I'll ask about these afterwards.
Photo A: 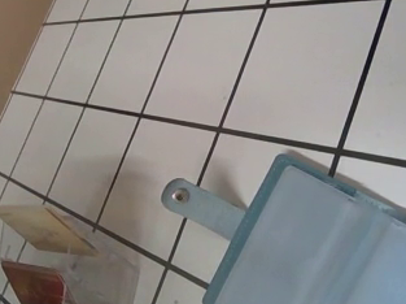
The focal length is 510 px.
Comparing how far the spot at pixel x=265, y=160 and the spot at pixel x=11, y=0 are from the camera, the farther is the spot at pixel x=11, y=0.
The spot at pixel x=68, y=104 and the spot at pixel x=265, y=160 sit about 0.29 m from each other.
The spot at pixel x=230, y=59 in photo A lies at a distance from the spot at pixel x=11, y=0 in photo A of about 0.47 m.
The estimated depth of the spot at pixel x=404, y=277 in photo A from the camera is 0.24 m.
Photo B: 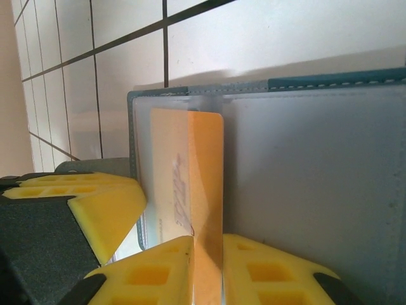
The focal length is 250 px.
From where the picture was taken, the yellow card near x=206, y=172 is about 0.09 m away.
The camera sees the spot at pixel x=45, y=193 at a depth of 0.12 m.
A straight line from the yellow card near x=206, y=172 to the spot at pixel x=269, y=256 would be 0.03 m long.
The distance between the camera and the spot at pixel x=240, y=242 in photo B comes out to 0.08 m.
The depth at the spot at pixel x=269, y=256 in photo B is 0.07 m.
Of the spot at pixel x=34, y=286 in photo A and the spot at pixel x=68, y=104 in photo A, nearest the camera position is the spot at pixel x=34, y=286 in photo A.
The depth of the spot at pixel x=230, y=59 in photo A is 0.38 m.
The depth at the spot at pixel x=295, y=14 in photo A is 0.35 m.
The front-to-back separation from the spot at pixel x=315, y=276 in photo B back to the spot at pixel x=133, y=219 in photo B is 0.07 m.
